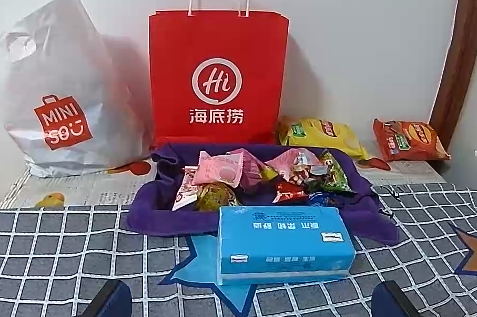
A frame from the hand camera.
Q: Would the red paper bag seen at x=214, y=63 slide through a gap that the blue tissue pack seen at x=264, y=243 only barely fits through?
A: no
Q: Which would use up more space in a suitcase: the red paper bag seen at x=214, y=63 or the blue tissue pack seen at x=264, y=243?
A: the red paper bag
